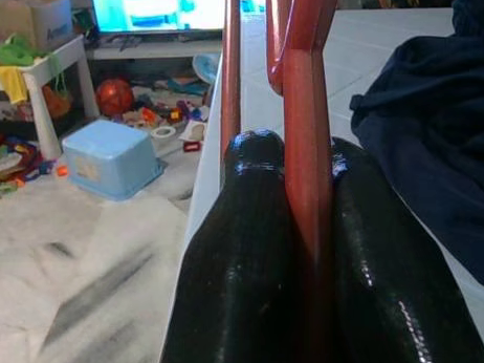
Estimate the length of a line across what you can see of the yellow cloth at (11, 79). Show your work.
True size ≈ 13.5 cm
Edge pixels: (4, 66), (23, 101)
Size in the image = √((23 − 4)² + (101 − 66)²) = 40 px
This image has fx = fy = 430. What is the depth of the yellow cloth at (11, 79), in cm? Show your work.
Distance = focal length × true size ÷ size in the image = 430 × 13.5 ÷ 40 = 145.1 cm
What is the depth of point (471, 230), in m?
0.209
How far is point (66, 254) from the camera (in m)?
1.231
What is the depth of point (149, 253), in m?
1.232
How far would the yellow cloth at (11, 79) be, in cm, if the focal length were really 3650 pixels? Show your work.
Distance = focal length × true size ÷ size in the image = 3650 × 13.5 ÷ 40 = 1231.9 cm
